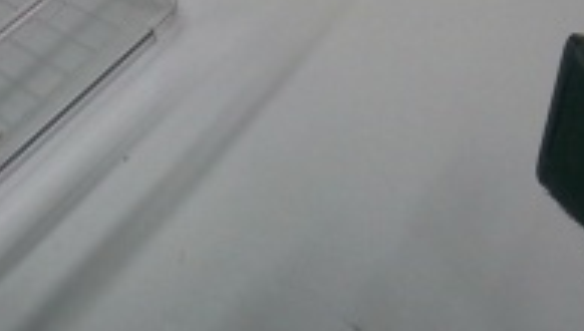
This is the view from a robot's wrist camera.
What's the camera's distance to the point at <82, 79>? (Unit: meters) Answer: 0.174 m
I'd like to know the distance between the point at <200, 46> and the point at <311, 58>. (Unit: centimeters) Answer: 3.2 cm
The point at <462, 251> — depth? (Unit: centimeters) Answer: 13.9 cm
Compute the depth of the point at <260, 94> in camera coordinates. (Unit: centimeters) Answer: 16.8 cm
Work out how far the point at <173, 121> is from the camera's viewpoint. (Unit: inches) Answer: 6.5 in
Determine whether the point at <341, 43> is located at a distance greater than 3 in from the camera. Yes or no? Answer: yes
